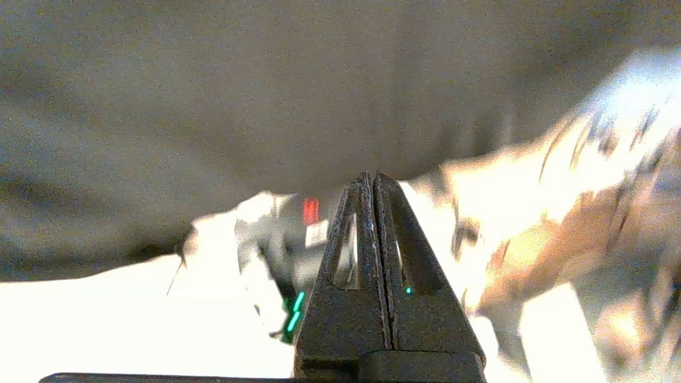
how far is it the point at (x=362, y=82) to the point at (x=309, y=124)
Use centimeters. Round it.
roughly 4 centimeters
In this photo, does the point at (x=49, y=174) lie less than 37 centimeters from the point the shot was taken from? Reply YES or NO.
YES
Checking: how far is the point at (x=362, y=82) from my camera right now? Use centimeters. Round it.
roughly 23 centimeters
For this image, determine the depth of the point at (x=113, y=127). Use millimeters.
roughly 182 millimeters
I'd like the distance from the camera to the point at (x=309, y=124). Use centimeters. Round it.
roughly 23 centimeters
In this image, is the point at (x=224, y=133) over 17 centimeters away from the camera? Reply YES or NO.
YES
